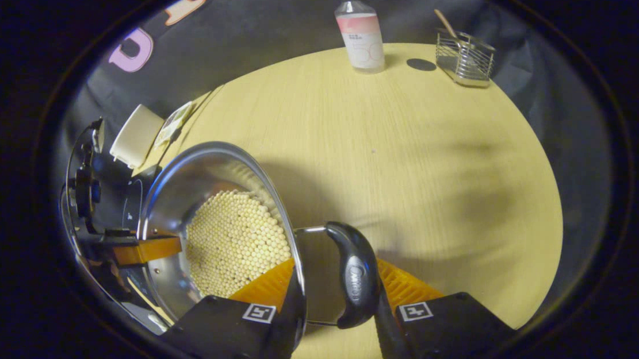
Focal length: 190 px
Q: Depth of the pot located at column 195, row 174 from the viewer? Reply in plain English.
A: Roughly 7.9in.
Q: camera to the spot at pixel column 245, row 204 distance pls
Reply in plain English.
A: Estimated at 8.2in.
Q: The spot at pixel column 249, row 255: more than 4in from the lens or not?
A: Yes.
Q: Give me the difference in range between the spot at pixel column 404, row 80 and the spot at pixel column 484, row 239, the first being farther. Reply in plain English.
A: 4.5in more distance.
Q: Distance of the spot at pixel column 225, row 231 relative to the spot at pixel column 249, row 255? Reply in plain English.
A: It's about 2.1in.
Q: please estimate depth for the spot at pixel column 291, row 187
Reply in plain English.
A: 8.2in from the camera.
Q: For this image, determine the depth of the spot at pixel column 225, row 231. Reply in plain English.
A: The camera is 8.1in from the spot at pixel column 225, row 231.
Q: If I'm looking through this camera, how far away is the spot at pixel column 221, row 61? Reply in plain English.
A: Approximately 13.6in.
